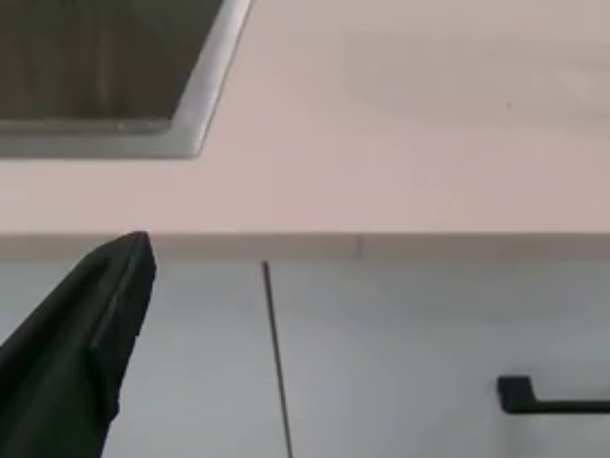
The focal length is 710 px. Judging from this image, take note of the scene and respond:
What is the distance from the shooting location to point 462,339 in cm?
36.9

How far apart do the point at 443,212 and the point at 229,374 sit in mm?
151

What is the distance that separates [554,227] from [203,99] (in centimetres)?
20.4

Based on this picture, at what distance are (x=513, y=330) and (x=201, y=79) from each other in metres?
0.227

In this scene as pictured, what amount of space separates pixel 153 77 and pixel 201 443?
398 millimetres

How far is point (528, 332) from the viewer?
36.5 cm

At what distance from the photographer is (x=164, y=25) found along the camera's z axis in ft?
2.267

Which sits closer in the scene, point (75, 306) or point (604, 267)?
point (75, 306)

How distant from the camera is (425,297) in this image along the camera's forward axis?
352mm

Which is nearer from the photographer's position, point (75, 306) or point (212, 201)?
point (75, 306)

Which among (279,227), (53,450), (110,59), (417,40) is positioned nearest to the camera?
(53,450)

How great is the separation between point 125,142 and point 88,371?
28.4 centimetres

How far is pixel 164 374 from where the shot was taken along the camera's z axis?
39.3 centimetres

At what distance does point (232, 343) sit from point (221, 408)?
0.058 m

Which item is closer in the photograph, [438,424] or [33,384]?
[33,384]

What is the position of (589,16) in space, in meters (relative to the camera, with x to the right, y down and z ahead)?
(0.201, -0.149, 0.497)

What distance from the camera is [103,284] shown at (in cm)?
11.4

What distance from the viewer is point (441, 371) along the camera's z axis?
1.266ft

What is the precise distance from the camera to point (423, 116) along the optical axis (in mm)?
393

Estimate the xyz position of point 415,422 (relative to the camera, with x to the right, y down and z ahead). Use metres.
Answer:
(0.066, 0.116, 0.415)

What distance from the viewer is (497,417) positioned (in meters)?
0.410

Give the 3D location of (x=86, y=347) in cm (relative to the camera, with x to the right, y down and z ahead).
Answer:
(-3.0, 1.7, 10.1)

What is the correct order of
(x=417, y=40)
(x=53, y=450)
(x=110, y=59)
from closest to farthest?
(x=53, y=450), (x=417, y=40), (x=110, y=59)
